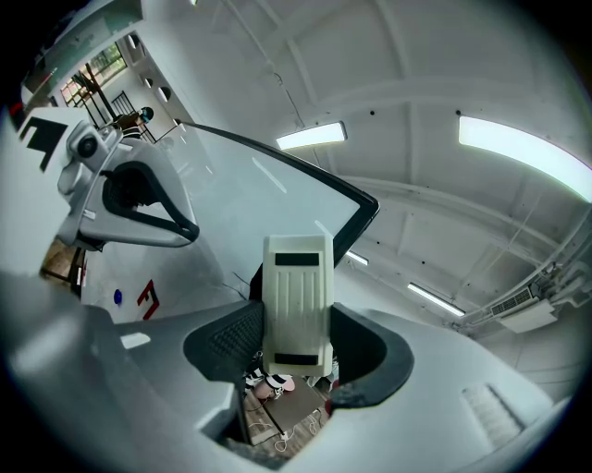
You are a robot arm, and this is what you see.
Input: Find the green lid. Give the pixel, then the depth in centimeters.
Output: Not found.
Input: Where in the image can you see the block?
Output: (298, 305)
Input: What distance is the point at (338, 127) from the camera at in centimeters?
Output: 109.4
